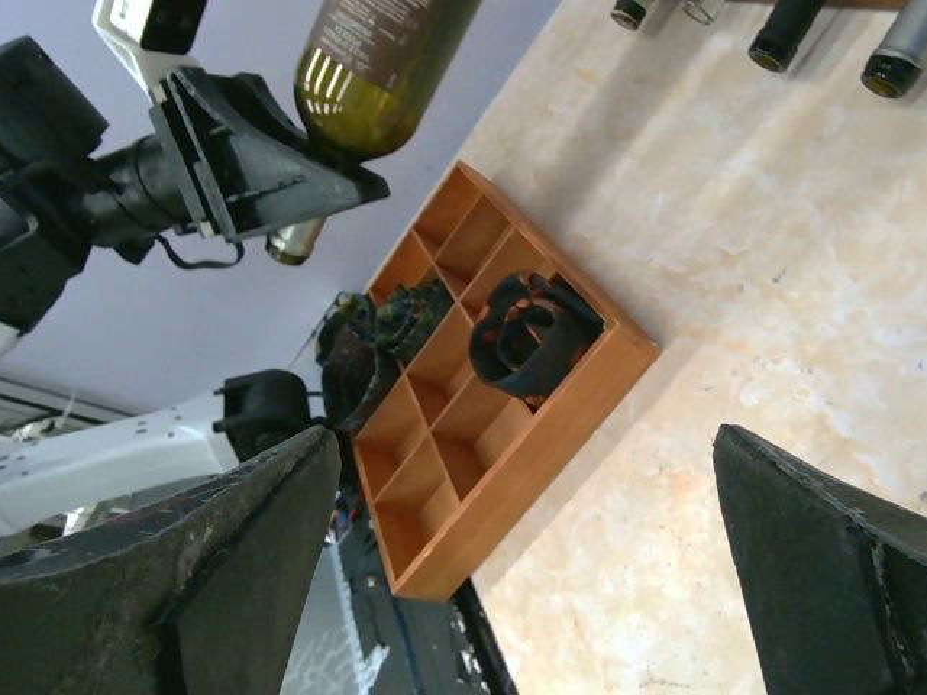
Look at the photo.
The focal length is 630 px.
To move the wine bottle at pixel [894, 64] farther from the middle of the picture, which way would it have to go, left or right? Answer in JSON. Answer: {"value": "right"}
For someone facing the lens head-on, which arm, right or left, could reach the wine bottle at pixel [894, 64] without crossing their body? Answer in JSON. Answer: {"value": "left"}
